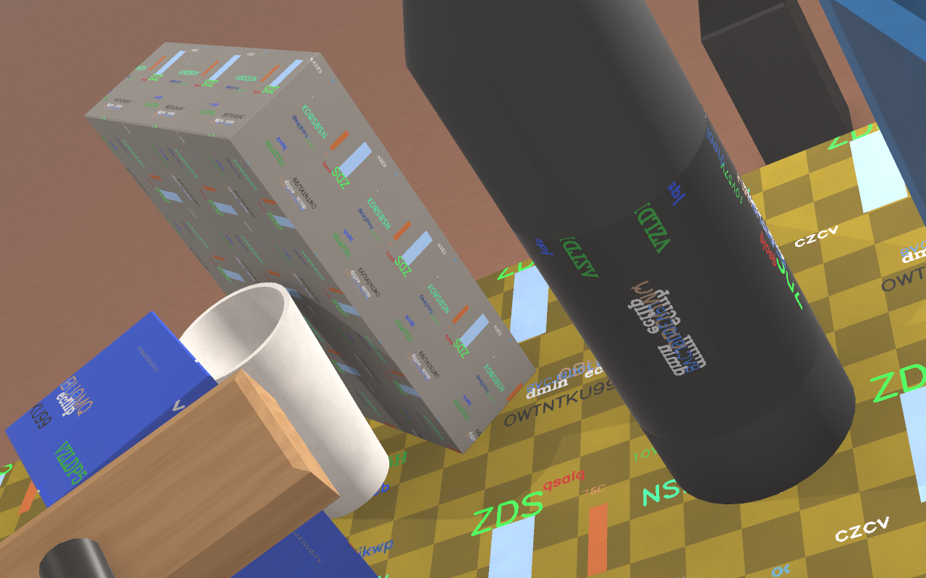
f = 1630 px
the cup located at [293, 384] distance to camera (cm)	77
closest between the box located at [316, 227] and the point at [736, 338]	point at [736, 338]
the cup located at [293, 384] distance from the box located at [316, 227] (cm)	8
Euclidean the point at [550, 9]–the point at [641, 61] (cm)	4
